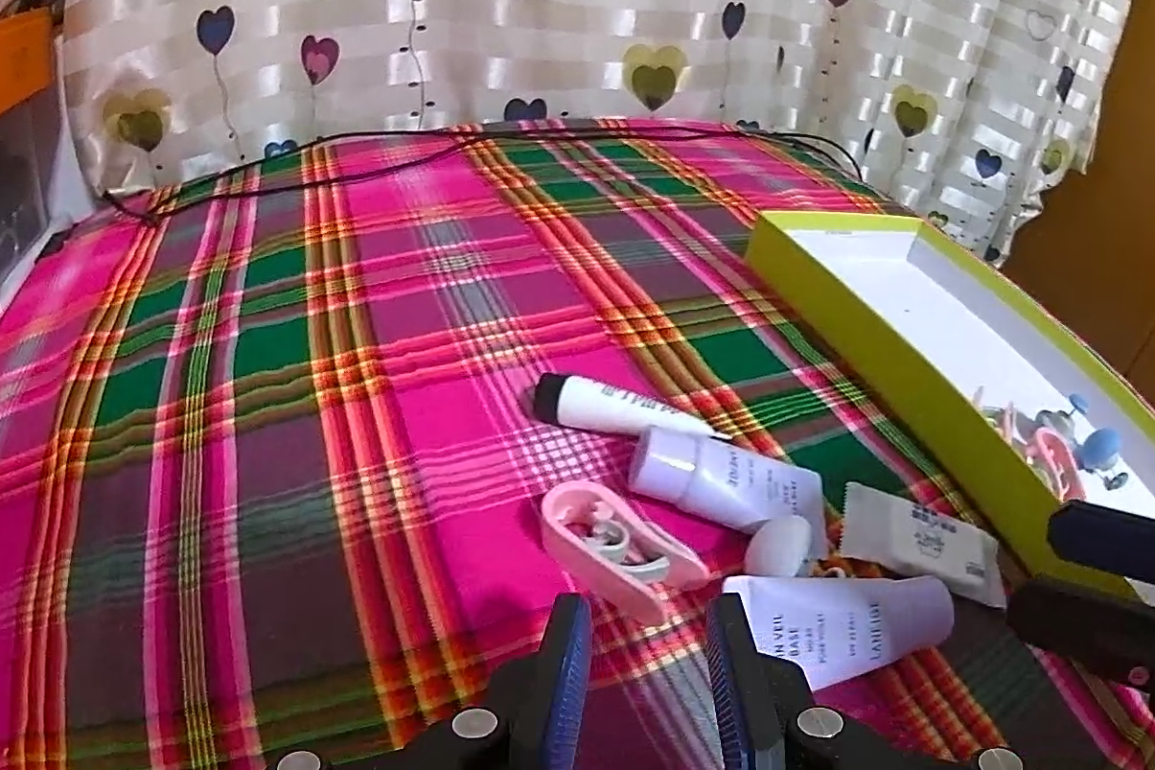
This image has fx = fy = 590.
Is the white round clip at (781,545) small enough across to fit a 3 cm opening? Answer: yep
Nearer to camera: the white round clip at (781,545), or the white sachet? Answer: white round clip
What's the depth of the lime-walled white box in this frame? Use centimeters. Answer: 24.4
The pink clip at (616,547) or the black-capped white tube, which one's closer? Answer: pink clip
